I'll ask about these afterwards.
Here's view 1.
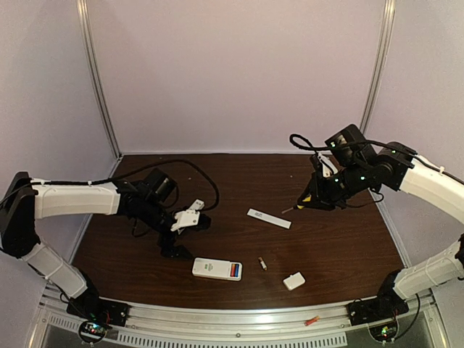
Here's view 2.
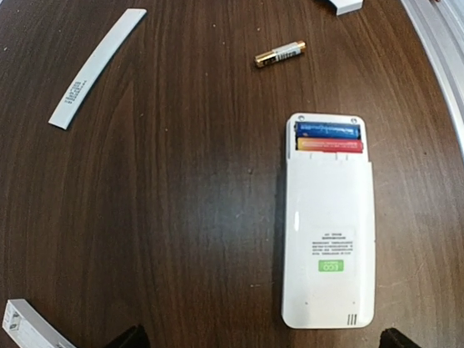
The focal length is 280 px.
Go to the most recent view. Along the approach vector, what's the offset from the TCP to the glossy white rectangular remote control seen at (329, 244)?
2.8 inches

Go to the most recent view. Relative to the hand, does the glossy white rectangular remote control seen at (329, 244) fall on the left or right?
right

